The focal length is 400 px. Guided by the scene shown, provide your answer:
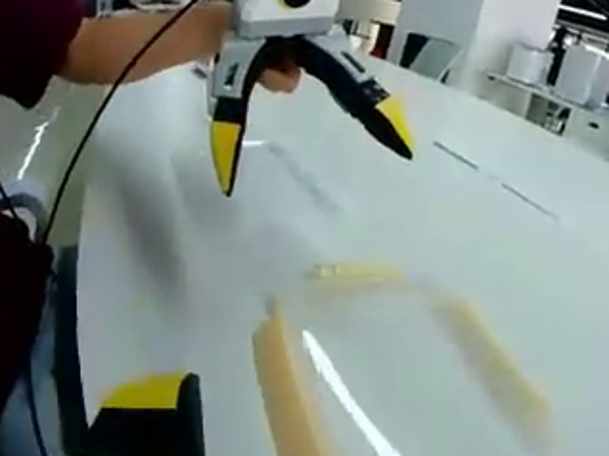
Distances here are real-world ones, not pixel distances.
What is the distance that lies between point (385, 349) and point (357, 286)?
0.070 meters

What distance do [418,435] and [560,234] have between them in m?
0.376

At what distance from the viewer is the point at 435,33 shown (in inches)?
120.65

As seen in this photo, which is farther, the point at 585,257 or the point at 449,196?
the point at 449,196

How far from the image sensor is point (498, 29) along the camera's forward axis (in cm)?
273.1

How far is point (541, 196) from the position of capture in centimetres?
55.1

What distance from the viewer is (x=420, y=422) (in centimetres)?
21.4

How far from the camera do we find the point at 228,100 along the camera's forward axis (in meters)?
0.272

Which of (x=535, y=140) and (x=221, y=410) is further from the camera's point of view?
(x=535, y=140)

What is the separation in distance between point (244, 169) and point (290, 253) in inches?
6.87

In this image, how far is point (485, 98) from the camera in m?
3.049

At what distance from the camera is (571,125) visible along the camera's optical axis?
6.772ft

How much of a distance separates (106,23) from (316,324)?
38.3 cm

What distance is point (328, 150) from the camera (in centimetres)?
58.7

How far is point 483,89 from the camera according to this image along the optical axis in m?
2.998

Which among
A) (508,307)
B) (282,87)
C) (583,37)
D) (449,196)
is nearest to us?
(508,307)

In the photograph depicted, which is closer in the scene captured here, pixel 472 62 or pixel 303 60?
pixel 303 60

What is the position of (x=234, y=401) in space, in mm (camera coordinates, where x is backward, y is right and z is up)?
(-220, -46, -99)

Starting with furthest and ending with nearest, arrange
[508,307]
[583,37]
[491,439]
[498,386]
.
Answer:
[583,37] → [508,307] → [498,386] → [491,439]

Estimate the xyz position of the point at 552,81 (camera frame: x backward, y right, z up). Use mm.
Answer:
(-2468, 1807, 1118)

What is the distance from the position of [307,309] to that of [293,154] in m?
0.305

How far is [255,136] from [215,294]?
351 millimetres

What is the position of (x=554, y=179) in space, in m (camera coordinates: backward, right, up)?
(-0.643, 0.459, 0.090)
